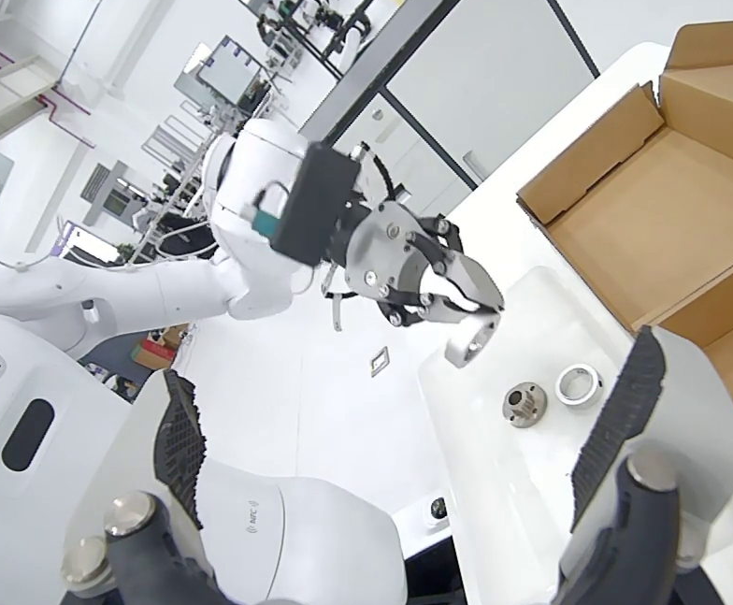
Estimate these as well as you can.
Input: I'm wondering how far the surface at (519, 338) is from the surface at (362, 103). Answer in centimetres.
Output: 65.1 centimetres.
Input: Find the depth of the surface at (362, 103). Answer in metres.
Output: 0.982 metres.
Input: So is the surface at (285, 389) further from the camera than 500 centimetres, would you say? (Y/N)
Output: N.
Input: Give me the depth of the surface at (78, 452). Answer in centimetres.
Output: 39.7 centimetres.
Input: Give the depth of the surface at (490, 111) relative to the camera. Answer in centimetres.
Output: 103.1 centimetres.
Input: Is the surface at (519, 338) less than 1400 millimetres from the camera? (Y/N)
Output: Y.
